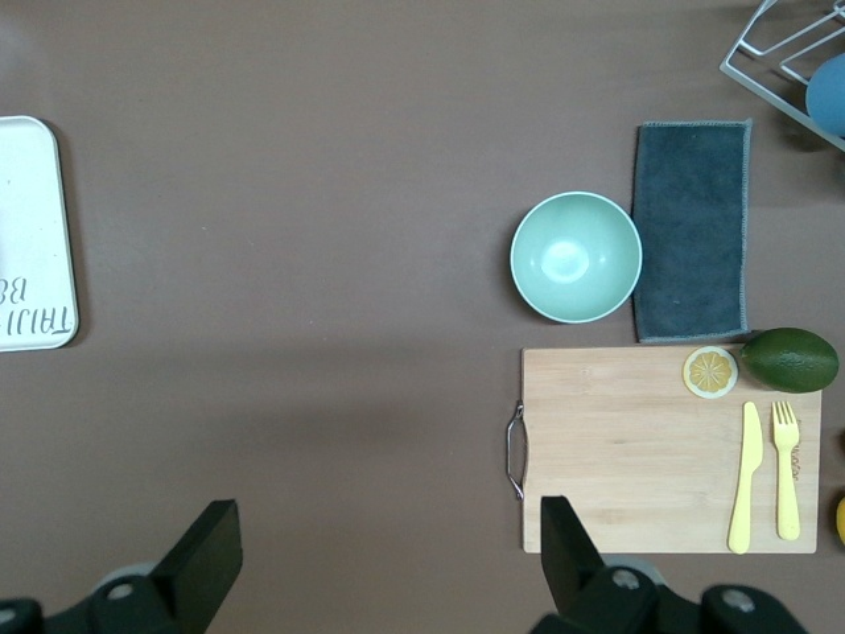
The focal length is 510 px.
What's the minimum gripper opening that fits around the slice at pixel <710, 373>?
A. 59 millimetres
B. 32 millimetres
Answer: A
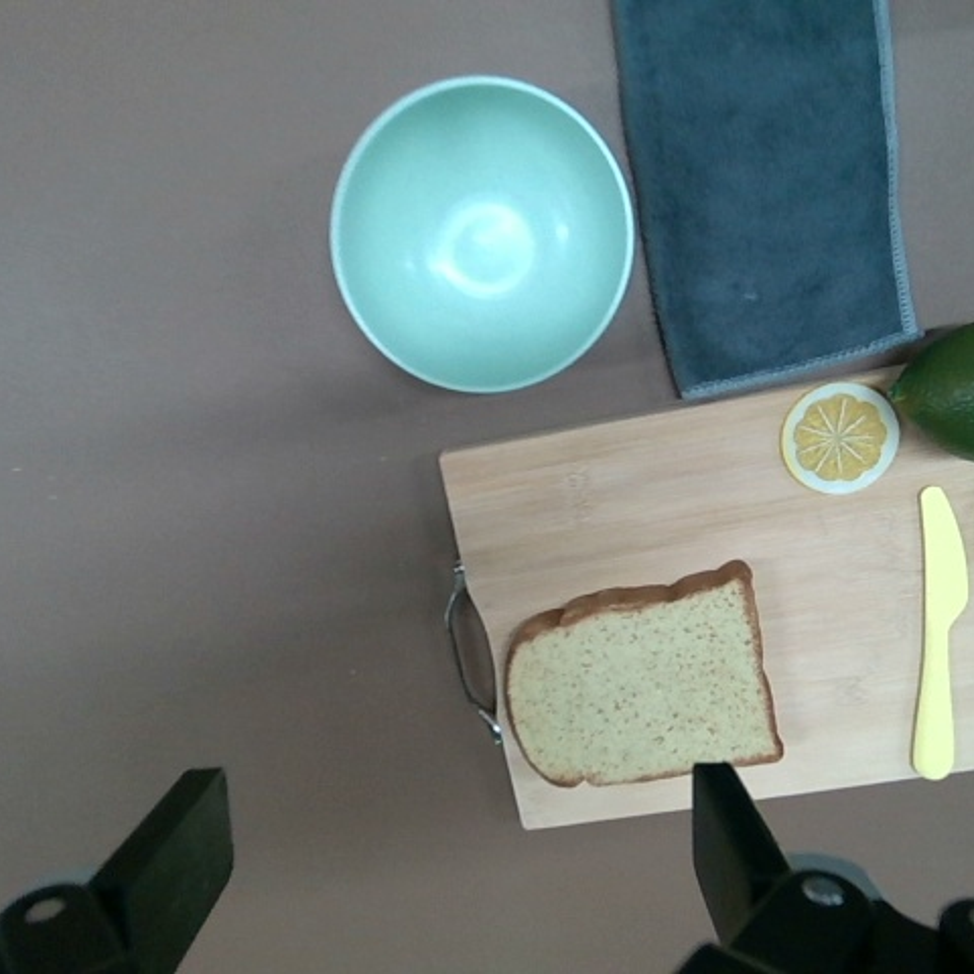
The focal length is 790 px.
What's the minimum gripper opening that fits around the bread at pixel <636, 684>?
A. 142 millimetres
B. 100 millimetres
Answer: A
